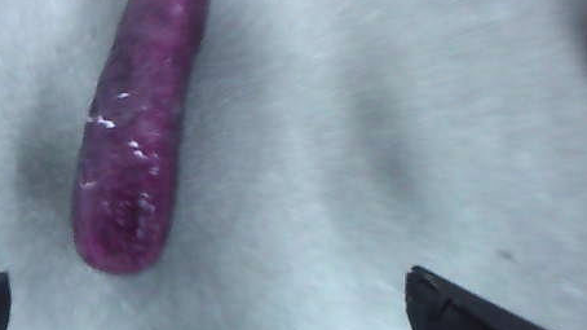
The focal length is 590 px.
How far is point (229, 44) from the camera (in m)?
0.26
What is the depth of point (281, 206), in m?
0.24
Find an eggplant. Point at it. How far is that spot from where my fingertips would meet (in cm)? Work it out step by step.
Where the fingertips would meet: pixel (209, 288), depth ≈ 13.3 cm
Eggplant: pixel (142, 111), depth ≈ 22.0 cm
Forward = object depth − fingertip depth = 22.0 − 13.3 = 8.7 cm
Right of the fingertips ≈ -2.5 cm
Down from the fingertips ≈ -4.9 cm
Straight-line distance = √(forward² + right² + down²) = √(8.7² + (-2.5)² + (-4.9)²) = 10.3 cm
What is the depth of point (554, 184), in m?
0.24
